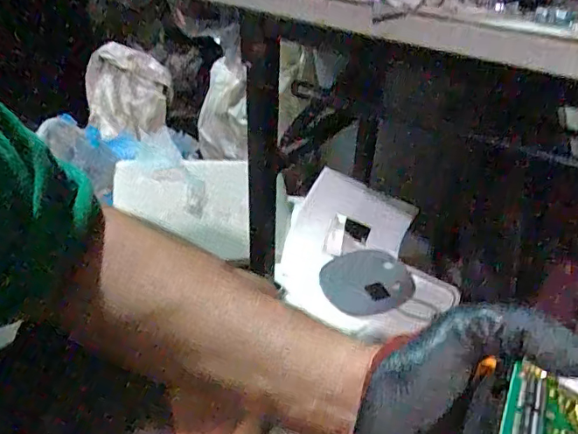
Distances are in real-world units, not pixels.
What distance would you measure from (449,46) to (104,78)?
103.9 centimetres

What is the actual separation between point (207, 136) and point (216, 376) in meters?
0.94

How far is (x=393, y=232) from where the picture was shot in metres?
1.01

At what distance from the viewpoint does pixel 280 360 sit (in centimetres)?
28.4

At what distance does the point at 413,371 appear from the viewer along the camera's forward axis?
251mm

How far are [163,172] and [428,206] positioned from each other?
51.0 cm

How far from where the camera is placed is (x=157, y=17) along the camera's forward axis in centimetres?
189.9

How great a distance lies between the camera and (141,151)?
0.94m

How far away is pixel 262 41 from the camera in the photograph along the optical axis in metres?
0.56

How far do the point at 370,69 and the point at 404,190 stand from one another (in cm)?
41.7

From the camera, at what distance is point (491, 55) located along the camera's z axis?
0.42 metres

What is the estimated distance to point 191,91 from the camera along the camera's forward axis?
1961mm

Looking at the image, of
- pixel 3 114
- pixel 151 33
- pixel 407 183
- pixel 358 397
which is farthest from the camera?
pixel 151 33

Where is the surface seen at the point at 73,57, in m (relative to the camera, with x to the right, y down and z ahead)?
(-0.550, -0.407, 1.255)

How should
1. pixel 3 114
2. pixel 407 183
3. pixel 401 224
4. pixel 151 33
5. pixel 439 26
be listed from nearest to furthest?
pixel 3 114
pixel 439 26
pixel 407 183
pixel 401 224
pixel 151 33

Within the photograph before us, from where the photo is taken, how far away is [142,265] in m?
0.33

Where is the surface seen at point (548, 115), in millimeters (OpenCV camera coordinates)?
(275, -108, 521)

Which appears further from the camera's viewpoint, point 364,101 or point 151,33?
point 151,33

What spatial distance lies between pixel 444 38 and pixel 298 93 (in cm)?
24.4

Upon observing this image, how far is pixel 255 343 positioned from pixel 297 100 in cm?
43.2

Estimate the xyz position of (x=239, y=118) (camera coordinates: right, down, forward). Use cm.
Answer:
(-10.8, -21.4, 106.9)

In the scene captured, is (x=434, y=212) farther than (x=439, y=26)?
Yes

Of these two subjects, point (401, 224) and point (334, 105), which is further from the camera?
point (401, 224)
